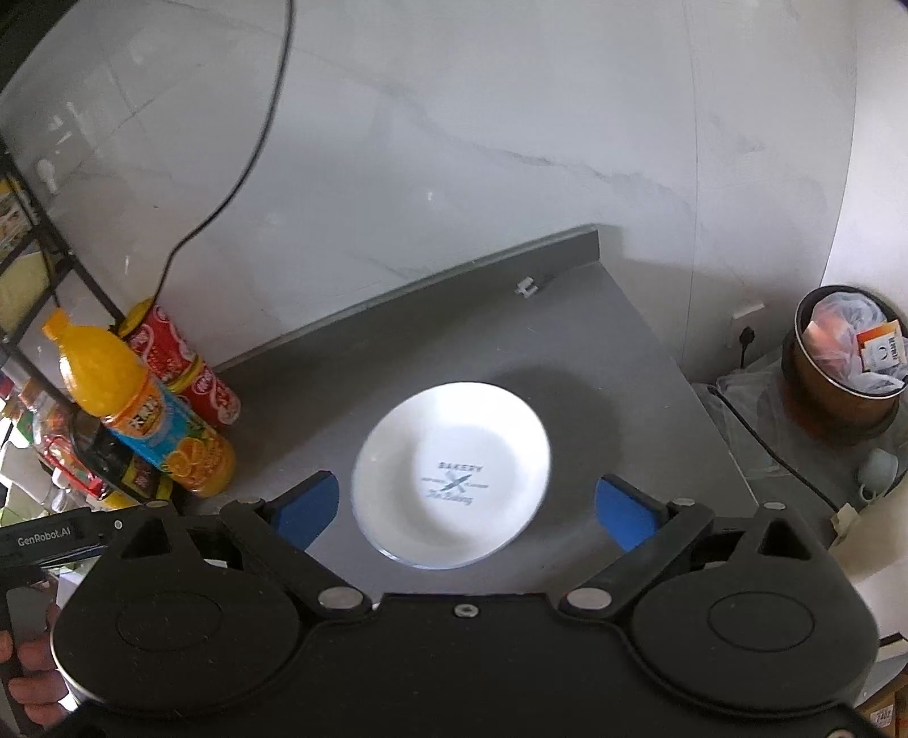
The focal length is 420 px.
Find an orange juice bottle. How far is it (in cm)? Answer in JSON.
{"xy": [114, 388], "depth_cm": 29.5}
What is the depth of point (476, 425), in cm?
38.7
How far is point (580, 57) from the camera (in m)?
0.323
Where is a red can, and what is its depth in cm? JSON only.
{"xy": [152, 334], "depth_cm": 39.2}
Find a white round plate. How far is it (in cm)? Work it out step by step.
Position in the image: (452, 470)
Edge pixels: (361, 529), (539, 421)
Size in the image = sqrt((539 - 361)**2 + (529 - 421)**2) = 208 px
True size ~ 17.6 cm
Distance = focal length * true size / size in the image = 420 * 17.6 / 208 = 35.5 cm
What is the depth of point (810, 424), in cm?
48.5
